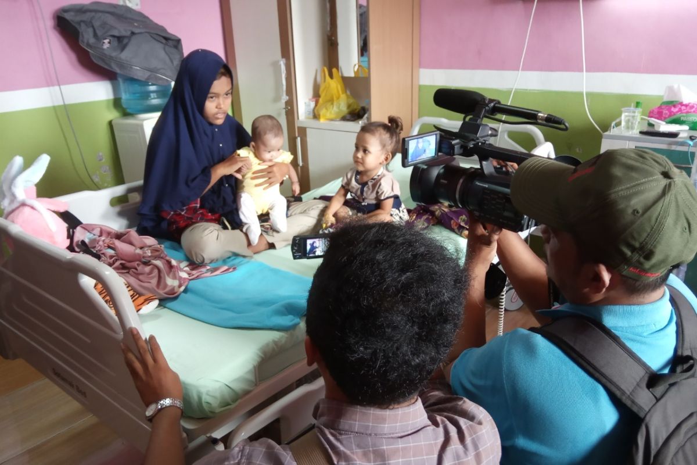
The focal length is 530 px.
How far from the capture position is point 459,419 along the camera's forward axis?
743 millimetres

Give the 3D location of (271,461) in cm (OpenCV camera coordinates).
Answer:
(-9, 28, 65)

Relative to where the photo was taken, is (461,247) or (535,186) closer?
(535,186)

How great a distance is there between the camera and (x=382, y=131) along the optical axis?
2225 mm

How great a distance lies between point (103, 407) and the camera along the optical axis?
55.5 inches

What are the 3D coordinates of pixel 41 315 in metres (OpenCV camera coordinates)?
(-0.87, 0.24, 1.52)

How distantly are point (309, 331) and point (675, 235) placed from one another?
49cm

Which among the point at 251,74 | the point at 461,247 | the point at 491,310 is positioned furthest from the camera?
the point at 251,74

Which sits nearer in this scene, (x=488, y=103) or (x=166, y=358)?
(x=488, y=103)

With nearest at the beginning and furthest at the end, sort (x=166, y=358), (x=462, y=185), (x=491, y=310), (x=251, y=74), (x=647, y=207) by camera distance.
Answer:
(x=647, y=207), (x=462, y=185), (x=166, y=358), (x=491, y=310), (x=251, y=74)

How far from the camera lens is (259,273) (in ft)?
5.99

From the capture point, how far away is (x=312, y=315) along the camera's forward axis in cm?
70

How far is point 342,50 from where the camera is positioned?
3.34 meters

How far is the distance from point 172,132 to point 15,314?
82 centimetres

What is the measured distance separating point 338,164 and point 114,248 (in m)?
1.77

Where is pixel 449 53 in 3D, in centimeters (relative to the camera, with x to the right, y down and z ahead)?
(58, -102, 305)

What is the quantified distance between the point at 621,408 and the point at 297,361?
93 centimetres

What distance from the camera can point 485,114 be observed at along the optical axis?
1.13 metres

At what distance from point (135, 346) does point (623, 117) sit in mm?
2206

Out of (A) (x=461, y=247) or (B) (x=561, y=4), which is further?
(B) (x=561, y=4)

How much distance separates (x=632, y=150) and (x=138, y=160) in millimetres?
2689

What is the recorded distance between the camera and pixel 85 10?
265cm

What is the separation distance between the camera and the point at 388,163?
2.59m
